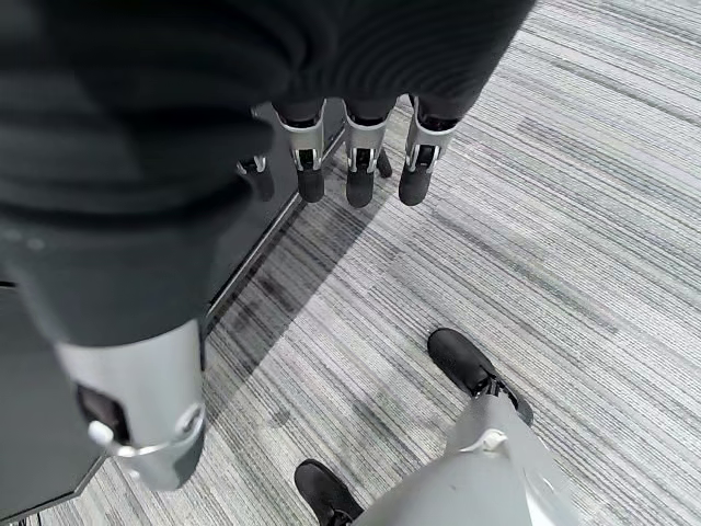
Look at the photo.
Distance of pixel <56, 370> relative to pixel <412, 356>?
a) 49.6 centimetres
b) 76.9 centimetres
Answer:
a
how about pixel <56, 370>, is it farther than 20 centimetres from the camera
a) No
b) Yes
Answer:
b
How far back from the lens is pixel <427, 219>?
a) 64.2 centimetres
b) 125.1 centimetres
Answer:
a
